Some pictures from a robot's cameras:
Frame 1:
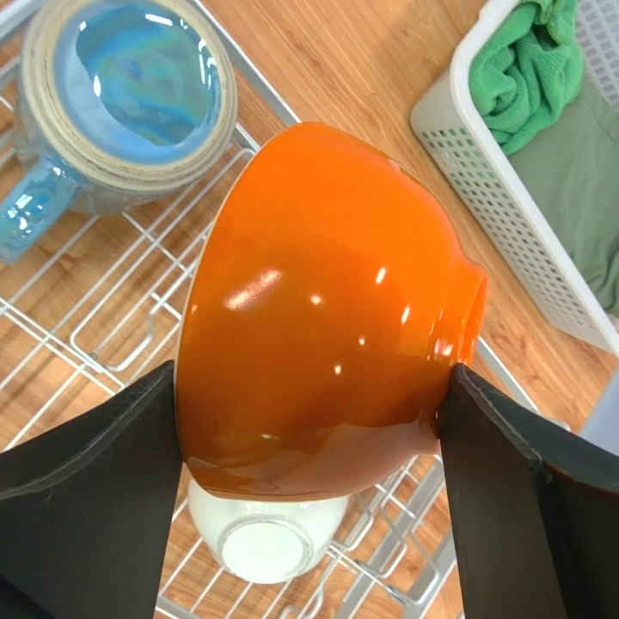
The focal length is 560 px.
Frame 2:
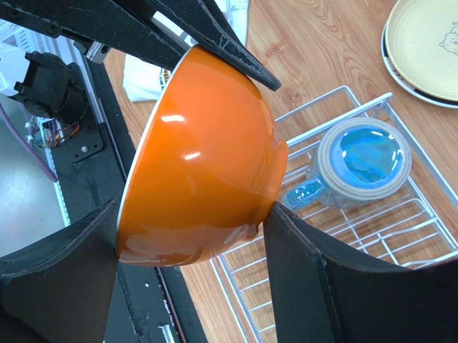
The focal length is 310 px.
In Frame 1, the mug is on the left.
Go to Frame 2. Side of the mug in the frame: right.
